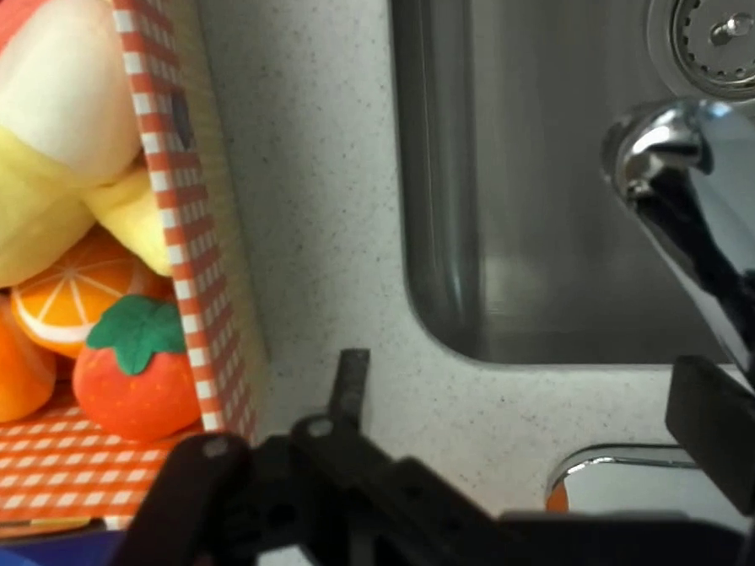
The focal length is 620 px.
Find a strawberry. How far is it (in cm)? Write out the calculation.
Position in the image: (140, 395)
Opposite edges: (115, 302), (145, 441)
Size in pixels = √((145 − 115)² + (441 − 302)²) = 142 px
Real size ≈ 5.2 cm
Distance = focal length × real size / size in pixels = 620 × 5.2 / 142 = 22.7 cm
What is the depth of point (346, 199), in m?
0.270
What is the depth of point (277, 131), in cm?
26.8
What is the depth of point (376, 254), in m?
0.274
